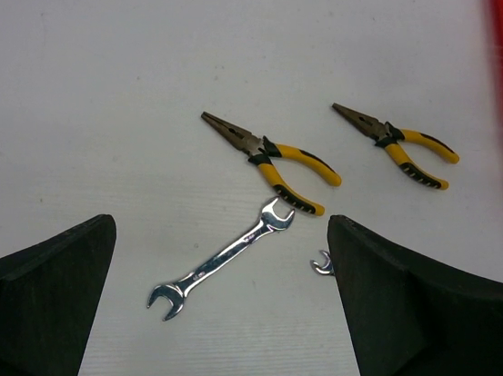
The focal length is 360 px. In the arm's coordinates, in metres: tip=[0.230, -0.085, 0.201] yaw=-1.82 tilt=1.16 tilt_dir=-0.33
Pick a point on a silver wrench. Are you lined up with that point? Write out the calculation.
Silver wrench: pixel (176, 291)
Where the gripper would land, going straight down: (191, 255)
Gap right in the image ≈ -0.014 m
Gap up in the image ≈ -0.034 m
Image right, in the arm's axes = (cos(yaw), sin(yaw)) = (cos(-1.82), sin(-1.82)) = (-0.247, -0.969)
Image up, in the arm's axes = (-sin(yaw), cos(yaw)) = (0.969, -0.247)
Move = gap right × image right + gap up × image up = -0.014 × (-0.247, -0.969) + (-0.034) × (0.969, -0.247) = (-0.029, 0.022) m
Target = tip + move = (0.230, -0.085) + (-0.029, 0.022) = (0.201, -0.063) m
Distance to move = √((-0.029)² + 0.022²) = 0.036 m
Lined up (within 0.02 m)? 0.036 ≥ 0.02, so no
